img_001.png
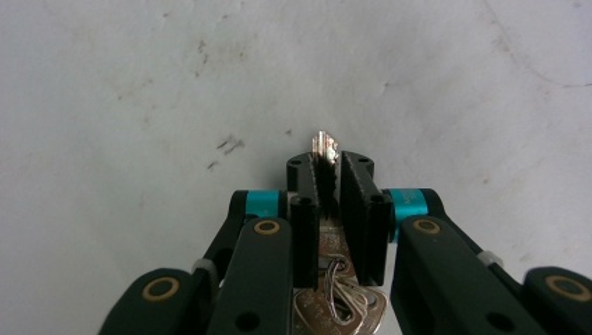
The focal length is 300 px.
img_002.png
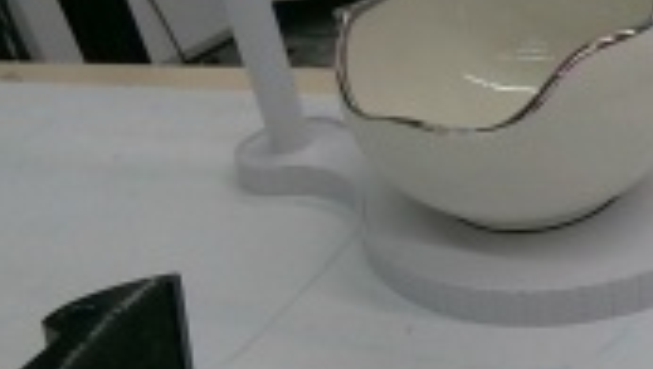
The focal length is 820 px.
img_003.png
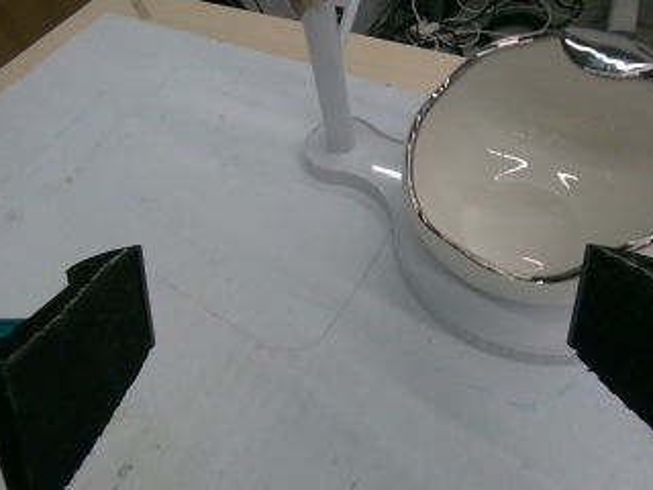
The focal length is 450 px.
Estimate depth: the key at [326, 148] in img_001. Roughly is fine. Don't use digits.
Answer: ten centimetres
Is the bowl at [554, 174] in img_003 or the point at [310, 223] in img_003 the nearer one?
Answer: the bowl at [554, 174] in img_003
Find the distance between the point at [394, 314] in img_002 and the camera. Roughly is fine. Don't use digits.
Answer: thirty centimetres
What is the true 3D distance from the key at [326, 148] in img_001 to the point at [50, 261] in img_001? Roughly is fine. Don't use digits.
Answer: eleven centimetres
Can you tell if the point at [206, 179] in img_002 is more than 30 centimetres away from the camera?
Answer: yes
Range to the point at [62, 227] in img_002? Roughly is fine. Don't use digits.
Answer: forty-four centimetres
